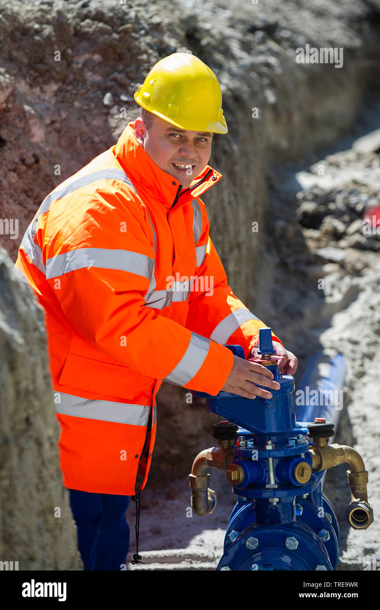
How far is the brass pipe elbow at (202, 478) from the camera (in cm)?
256.6
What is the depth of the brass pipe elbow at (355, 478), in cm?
258.8
